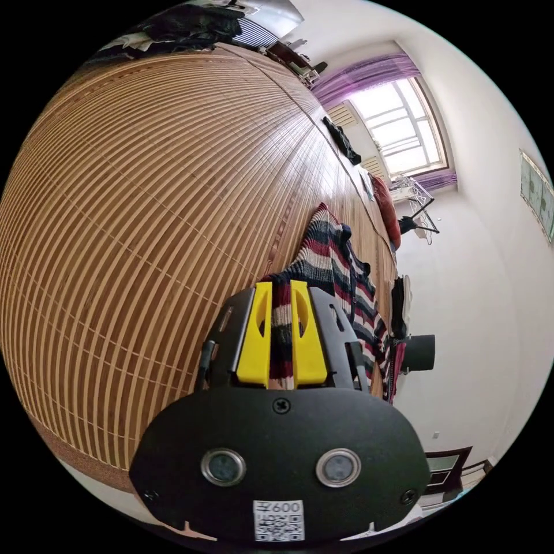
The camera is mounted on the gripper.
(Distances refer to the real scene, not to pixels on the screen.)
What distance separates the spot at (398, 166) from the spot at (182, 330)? 604.7 centimetres.
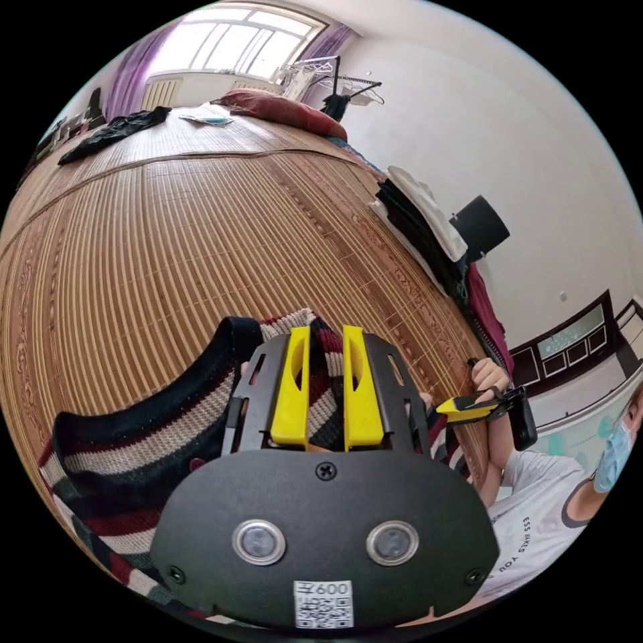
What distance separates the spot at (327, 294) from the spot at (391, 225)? 39.6 centimetres.
